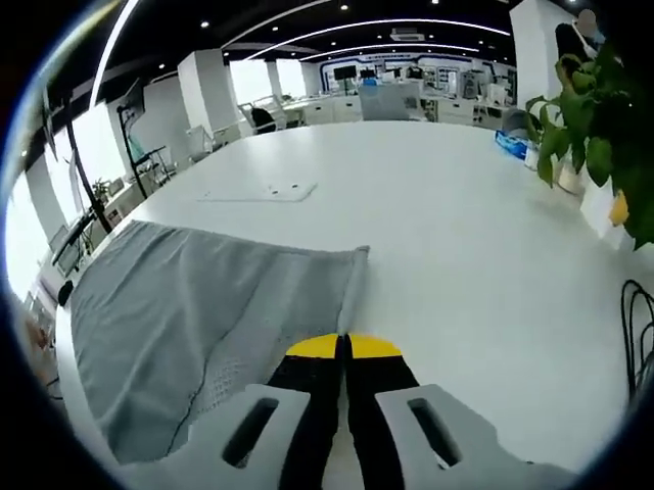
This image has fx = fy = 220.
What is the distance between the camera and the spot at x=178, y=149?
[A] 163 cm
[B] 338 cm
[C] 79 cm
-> B
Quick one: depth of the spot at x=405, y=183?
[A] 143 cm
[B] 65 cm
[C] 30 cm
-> C
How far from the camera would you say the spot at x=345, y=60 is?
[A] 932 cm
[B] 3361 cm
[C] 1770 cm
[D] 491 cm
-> D
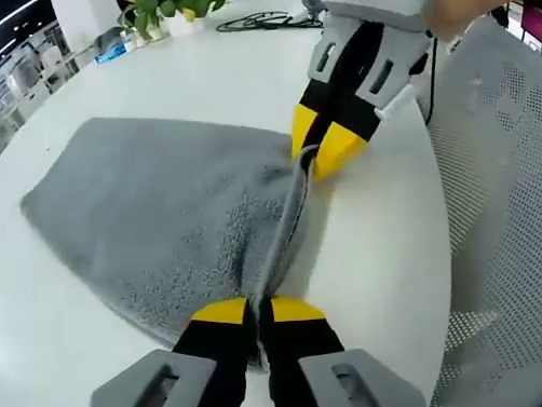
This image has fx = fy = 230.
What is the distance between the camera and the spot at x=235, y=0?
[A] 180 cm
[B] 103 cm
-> B
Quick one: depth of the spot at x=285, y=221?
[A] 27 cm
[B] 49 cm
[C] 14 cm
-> C
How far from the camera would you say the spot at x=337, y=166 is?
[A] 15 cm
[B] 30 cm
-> A
